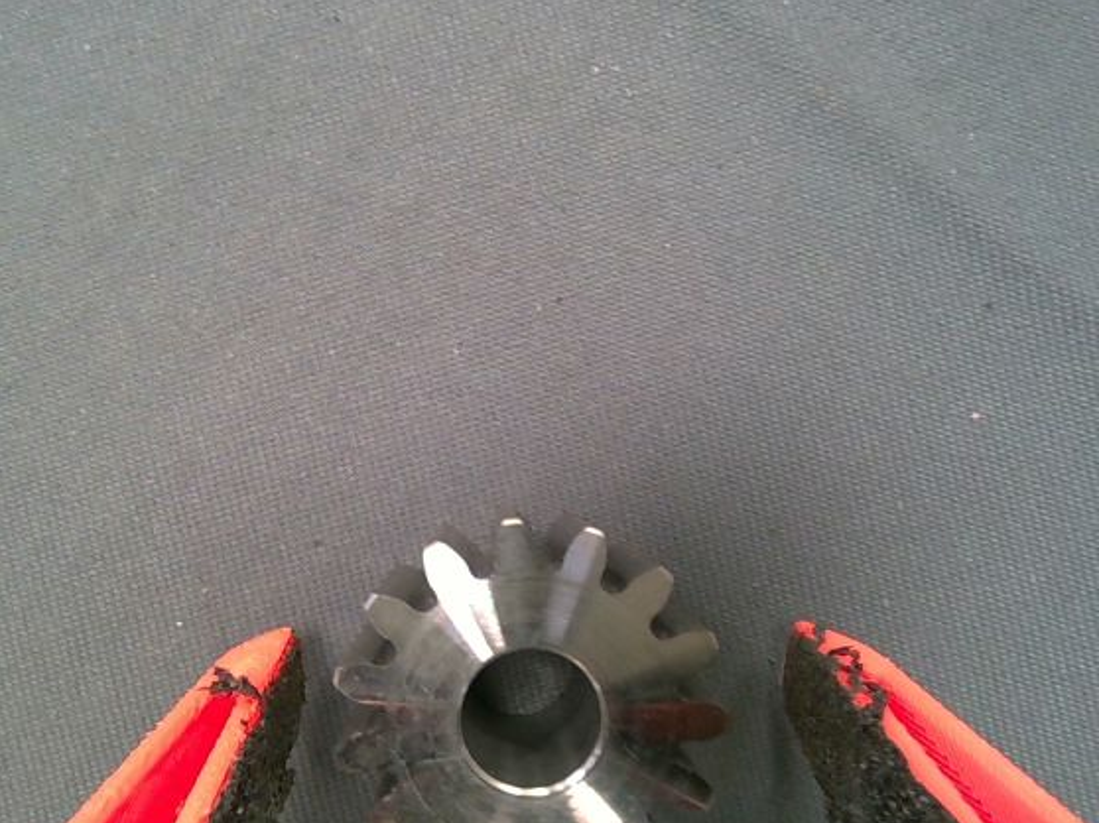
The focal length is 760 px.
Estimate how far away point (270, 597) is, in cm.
10.4
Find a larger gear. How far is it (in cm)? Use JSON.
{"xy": [515, 682], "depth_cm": 10.0}
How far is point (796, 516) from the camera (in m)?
0.106
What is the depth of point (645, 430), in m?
0.106
